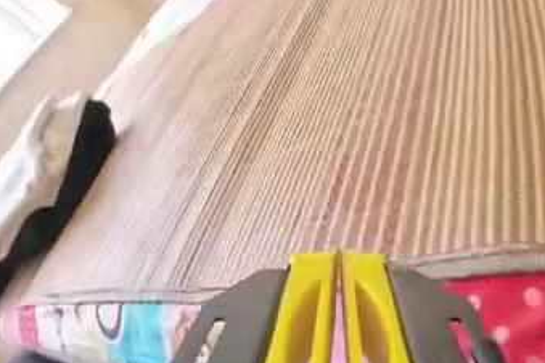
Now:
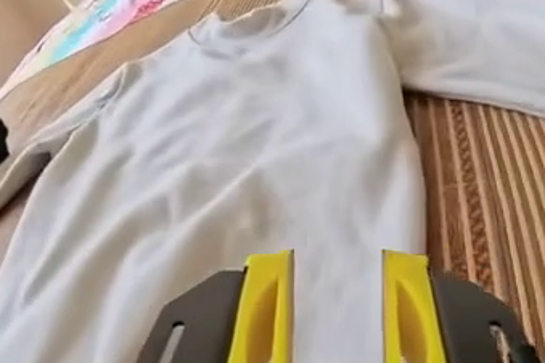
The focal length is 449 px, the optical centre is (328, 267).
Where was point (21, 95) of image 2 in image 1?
[127, 79]
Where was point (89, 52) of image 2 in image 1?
[180, 33]
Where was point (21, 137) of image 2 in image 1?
[125, 114]
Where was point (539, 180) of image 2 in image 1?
[470, 92]
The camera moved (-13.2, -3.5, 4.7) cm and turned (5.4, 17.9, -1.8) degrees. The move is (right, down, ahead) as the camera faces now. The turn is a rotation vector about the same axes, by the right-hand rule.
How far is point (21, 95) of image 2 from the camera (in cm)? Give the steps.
In image 1: (127, 79)
Lens distortion: too large to triangulate
Depth by eye ≈ 95.2 cm
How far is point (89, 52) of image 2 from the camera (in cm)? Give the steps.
In image 1: (180, 33)
Lens distortion: too large to triangulate
Depth by eye ≈ 92.1 cm
